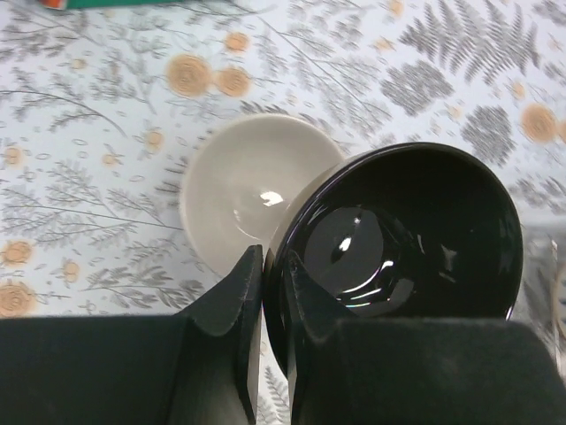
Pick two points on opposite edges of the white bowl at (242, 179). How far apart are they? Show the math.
Actual size ≈ 10.7 cm
Edges: (193, 246), (300, 120)
Apparent size = √((300 − 193)² + (246 − 120)²) = 165 px
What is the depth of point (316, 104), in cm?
32.7
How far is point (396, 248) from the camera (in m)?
0.180
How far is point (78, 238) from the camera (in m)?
0.290
